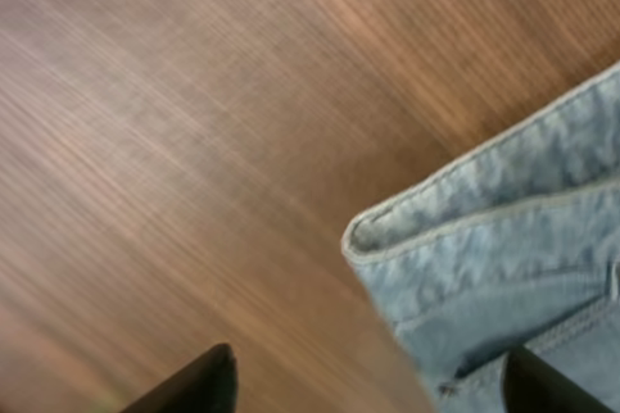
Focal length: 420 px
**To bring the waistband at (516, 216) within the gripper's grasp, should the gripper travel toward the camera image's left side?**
no

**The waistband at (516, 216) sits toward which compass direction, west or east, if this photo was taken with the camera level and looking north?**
east

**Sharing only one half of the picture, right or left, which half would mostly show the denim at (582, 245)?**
right

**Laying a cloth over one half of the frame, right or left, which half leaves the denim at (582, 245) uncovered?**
left

